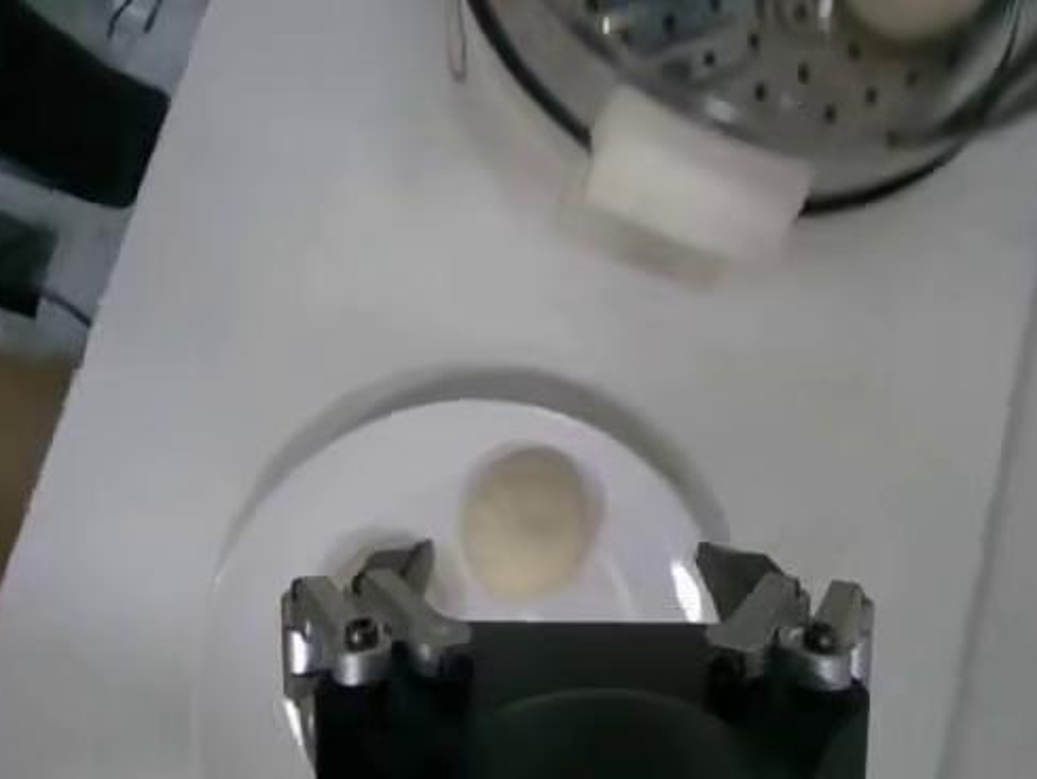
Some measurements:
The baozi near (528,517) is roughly 7.9cm across.
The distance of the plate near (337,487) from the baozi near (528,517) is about 10.8cm.
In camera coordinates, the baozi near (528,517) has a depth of 39.8cm.
